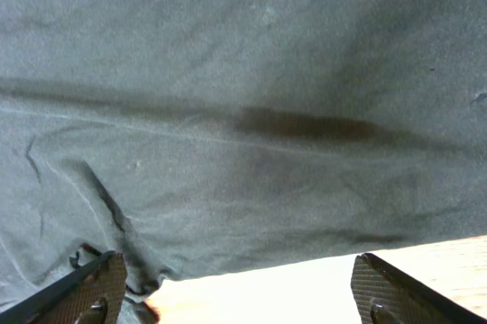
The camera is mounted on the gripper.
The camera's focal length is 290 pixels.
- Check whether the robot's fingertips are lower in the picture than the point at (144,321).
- No.
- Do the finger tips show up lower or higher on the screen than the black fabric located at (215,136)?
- In the 2D image, the finger tips appear lower than the black fabric located at (215,136).
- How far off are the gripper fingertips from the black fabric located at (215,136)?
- The fingertips are 11.1cm from the black fabric located at (215,136).
